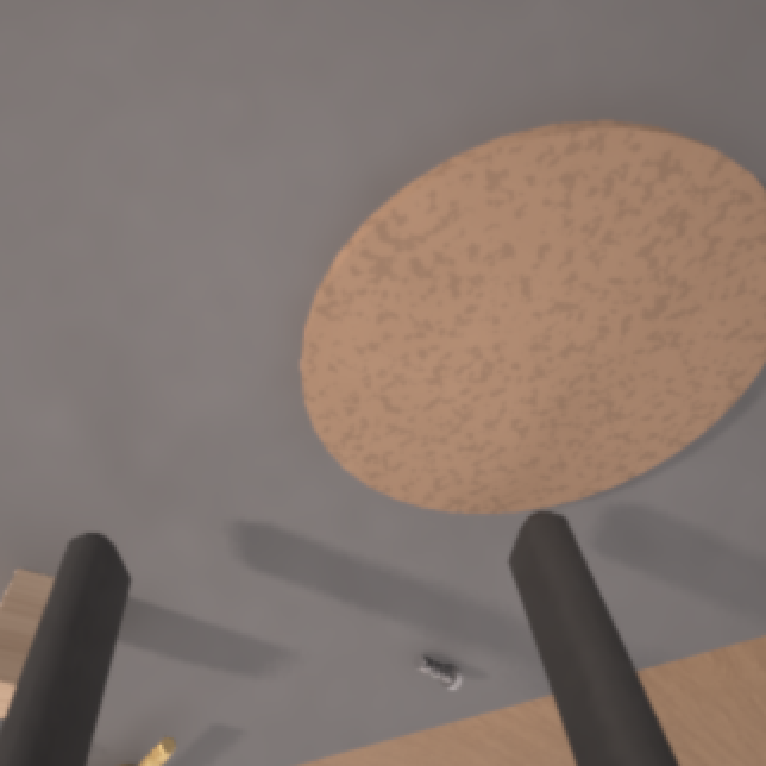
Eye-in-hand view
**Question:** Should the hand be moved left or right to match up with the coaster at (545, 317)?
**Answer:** Right.

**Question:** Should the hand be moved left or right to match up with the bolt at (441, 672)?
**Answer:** Right.

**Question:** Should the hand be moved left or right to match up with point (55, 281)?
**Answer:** Left.

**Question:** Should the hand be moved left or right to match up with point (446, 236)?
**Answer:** Right.

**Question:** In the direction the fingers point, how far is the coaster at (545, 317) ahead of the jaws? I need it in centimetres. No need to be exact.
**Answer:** 1 cm.

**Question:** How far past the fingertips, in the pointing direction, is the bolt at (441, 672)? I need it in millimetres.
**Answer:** 7 mm.

